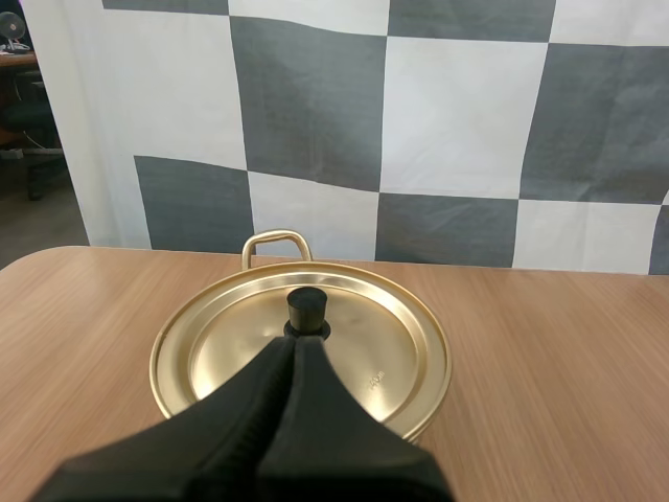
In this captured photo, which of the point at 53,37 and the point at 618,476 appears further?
the point at 53,37

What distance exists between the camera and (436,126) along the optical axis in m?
0.429

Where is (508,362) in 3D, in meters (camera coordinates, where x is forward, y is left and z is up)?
(0.329, -0.136, -0.091)

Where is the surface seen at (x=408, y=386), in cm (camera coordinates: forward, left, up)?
(21.9, -3.6, -7.4)

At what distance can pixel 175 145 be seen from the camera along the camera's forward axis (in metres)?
0.488

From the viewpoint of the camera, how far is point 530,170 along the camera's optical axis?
1.446 feet

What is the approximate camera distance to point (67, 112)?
18.80 inches

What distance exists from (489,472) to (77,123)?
1.829 ft

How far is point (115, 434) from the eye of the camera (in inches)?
10.27

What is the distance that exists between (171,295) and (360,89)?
28.2 cm

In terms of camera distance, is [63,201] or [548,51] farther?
[63,201]

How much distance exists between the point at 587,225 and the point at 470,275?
0.148 metres

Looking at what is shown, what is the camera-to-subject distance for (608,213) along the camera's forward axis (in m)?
0.451

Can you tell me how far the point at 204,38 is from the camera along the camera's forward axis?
1.378 feet

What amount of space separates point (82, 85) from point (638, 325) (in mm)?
647

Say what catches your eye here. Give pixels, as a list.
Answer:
- loop handle (277, 244)
- black knob (305, 310)

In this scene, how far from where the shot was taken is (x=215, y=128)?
463mm

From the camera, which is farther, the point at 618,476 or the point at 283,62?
the point at 283,62
